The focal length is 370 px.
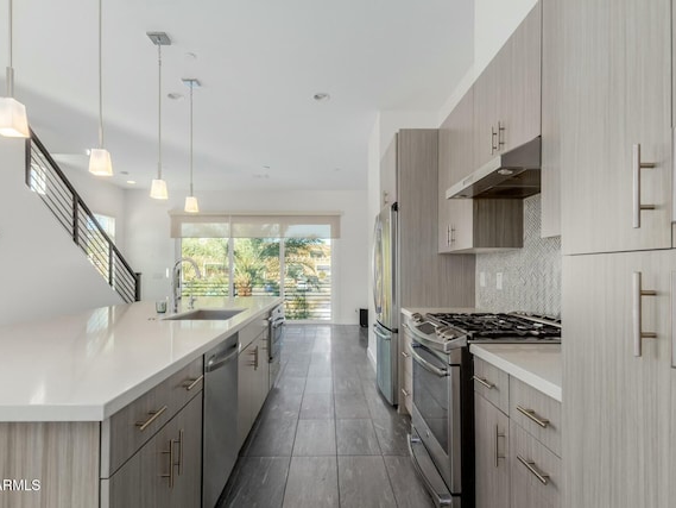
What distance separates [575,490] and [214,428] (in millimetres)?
1456

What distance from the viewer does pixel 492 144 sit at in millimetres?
1887

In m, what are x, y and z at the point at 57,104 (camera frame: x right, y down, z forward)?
(-2.88, -1.53, 3.74)

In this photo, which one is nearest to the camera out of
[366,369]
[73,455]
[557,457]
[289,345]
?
[73,455]

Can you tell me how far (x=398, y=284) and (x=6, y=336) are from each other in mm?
2409

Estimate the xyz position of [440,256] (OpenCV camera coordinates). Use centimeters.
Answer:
(82, 2, 295)

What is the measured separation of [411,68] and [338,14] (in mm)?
926

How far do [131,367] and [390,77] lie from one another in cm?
307

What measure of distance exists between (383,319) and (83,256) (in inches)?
124

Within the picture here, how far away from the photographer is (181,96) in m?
3.58

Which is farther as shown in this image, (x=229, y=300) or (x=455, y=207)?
(x=229, y=300)

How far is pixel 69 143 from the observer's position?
4947 millimetres

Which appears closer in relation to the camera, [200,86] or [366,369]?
[200,86]

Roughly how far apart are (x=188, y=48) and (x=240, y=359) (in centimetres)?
234

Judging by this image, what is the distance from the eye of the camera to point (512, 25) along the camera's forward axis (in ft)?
6.46

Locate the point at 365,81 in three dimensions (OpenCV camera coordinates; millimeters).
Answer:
(248, -1565, 3328)

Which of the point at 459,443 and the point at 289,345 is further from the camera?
the point at 289,345

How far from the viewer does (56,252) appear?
359 cm

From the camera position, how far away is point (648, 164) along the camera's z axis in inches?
28.2

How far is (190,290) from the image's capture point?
313 inches

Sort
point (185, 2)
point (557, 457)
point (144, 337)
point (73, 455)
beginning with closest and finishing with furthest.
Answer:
point (73, 455) < point (557, 457) < point (144, 337) < point (185, 2)

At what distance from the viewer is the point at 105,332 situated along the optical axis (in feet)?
5.90

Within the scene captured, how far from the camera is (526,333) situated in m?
1.69
